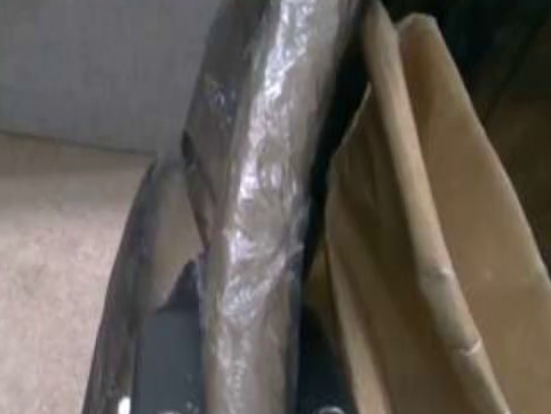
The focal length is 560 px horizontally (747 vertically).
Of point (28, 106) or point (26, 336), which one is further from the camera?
point (28, 106)

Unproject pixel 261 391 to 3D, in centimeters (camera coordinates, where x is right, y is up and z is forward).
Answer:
(-0.3, -2.5, 10.1)

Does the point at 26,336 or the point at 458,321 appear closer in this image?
the point at 458,321

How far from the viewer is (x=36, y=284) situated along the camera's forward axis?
0.466 metres

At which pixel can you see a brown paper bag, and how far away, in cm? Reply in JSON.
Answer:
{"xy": [445, 318], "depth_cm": 12.4}

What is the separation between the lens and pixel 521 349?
5.98 inches

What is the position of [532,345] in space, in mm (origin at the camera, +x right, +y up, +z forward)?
(63, -27, 151)

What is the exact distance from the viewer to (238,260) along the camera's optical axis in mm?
103

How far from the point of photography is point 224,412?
99mm

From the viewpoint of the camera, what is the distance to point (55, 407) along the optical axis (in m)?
0.394

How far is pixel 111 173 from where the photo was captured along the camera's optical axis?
58.0 centimetres

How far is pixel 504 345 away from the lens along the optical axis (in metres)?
0.152

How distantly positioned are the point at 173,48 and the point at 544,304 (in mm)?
468

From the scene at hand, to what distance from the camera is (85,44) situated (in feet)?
1.855

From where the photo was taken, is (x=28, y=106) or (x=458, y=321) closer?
(x=458, y=321)

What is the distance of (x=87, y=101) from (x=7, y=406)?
0.950 ft

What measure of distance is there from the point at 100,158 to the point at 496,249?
50.2cm

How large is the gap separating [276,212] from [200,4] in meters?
0.467
